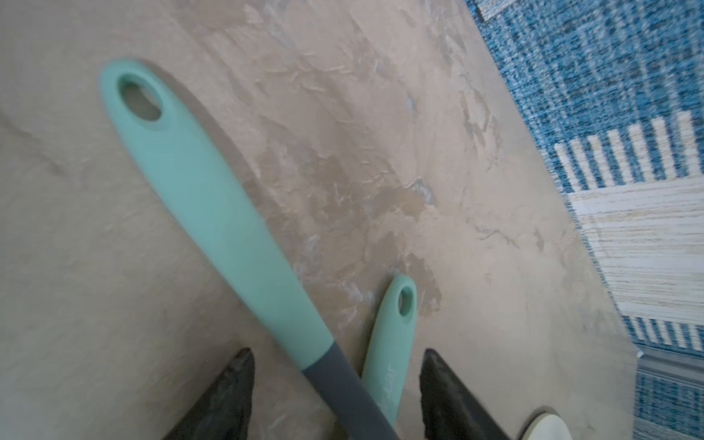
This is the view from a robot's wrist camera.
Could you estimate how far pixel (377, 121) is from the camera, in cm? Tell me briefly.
The camera is separated from pixel (377, 121) by 14.9 centimetres.

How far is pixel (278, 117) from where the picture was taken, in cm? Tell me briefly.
Pixel (278, 117) sits 11.4 centimetres from the camera.

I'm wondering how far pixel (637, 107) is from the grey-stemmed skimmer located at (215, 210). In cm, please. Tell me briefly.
Straight-line distance, the grey-stemmed skimmer located at (215, 210) to pixel (637, 107): 34.0 centimetres.

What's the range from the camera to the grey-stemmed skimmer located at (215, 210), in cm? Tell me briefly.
The distance from the camera to the grey-stemmed skimmer located at (215, 210) is 8.4 centimetres.

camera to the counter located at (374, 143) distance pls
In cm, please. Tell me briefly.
Seen from the camera, the counter located at (374, 143) lies at a depth of 14.7 centimetres.

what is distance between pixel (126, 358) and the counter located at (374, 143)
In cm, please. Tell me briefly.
Measured point to point, pixel (126, 358) and the counter located at (374, 143) are 13.1 centimetres apart.

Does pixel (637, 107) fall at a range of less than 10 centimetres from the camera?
no

